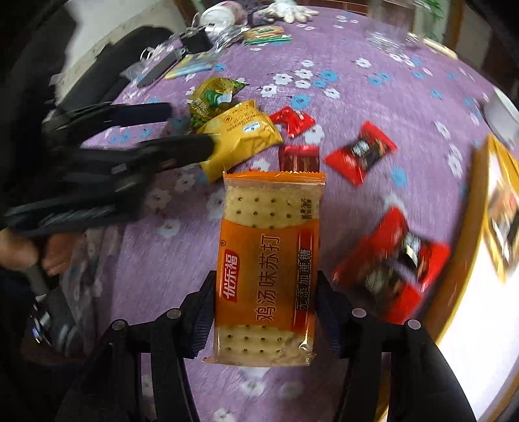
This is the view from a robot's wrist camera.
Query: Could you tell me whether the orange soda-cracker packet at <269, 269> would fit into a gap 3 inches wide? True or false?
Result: True
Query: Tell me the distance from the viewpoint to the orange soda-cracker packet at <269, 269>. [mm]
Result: About 104 millimeters from the camera.
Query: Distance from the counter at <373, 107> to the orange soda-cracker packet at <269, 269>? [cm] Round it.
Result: About 20 centimeters, straight-line.
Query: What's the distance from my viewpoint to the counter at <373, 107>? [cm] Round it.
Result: I'd estimate 17 centimeters.
